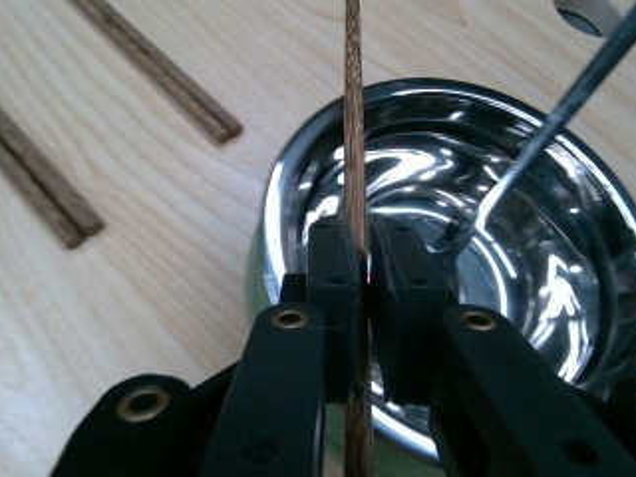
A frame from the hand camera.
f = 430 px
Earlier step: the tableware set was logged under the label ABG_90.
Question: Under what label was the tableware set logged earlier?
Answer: ABG_90

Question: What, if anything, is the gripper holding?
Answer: A thin brown wooden stick

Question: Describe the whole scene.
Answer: A black gripper holds a thin brown wooden stick above a shiny metal bowl on a light wood-grain table. A metal utensil rests in the bowl, and more brown sticks lie on the table to the left.

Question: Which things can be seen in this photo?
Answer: A shiny metal bowl with a metal utensil in it, several brown wooden sticks, and a black gripper over a light wood-grain table.

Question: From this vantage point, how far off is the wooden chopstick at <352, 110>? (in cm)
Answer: 12.2

